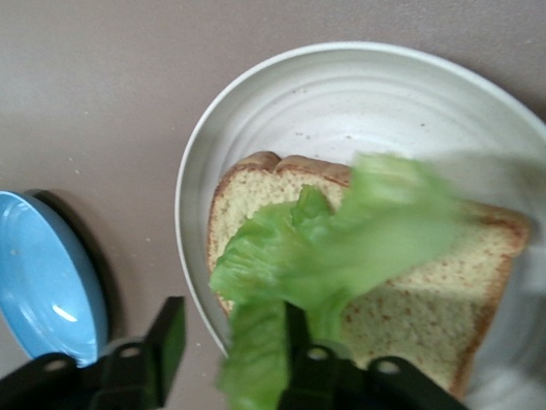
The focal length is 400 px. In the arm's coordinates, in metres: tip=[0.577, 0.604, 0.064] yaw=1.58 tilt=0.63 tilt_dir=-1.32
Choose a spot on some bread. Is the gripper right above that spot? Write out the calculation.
Bread: at (424, 283)
Going straight down, the gripper lands at: (235, 321)
Error right in the picture: about 0.063 m
Error up in the picture: about 0.017 m
Picture right, in the arm's axes = (cos(yaw), sin(yaw)) = (cos(1.58), sin(1.58)) = (-0.009, 1.000)
Picture up, in the arm's axes = (-sin(yaw), cos(yaw)) = (-1.000, -0.009)
Move = error right * picture right + error up * picture up = 0.063 * (-0.009, 1.000) + 0.017 * (-1.000, -0.009) = (-0.018, 0.063) m
Target = tip + move = (0.577, 0.604) + (-0.018, 0.063) = (0.559, 0.667) m
Length of the move = sqrt((-0.018)^2 + 0.063^2) = 0.066 m
Lined up (within 0.02 m)? 0.066 >= 0.02, so no
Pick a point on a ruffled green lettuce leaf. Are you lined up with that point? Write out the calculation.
Ruffled green lettuce leaf: at (342, 248)
Going straight down, the gripper lands at: (235, 321)
Error right in the picture: about 0.037 m
Error up in the picture: about 0.036 m
Picture right, in the arm's axes = (cos(yaw), sin(yaw)) = (cos(1.58), sin(1.58)) = (-0.009, 1.000)
Picture up, in the arm's axes = (-sin(yaw), cos(yaw)) = (-1.000, -0.009)
Move = error right * picture right + error up * picture up = 0.037 * (-0.009, 1.000) + 0.036 * (-1.000, -0.009) = (-0.036, 0.037) m
Target = tip + move = (0.577, 0.604) + (-0.036, 0.037) = (0.541, 0.641) m
Length of the move = sqrt((-0.036)^2 + 0.037^2) = 0.052 m
Lined up (within 0.02 m)? 0.052 >= 0.02, so no
